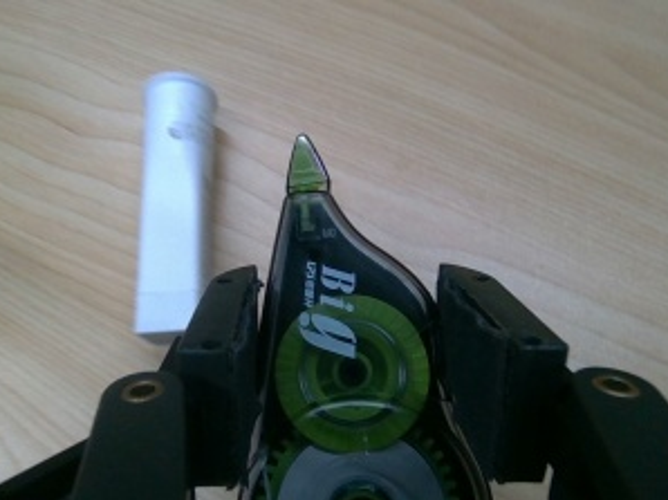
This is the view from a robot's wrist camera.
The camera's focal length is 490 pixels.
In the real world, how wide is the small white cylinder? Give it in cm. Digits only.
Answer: 1.9
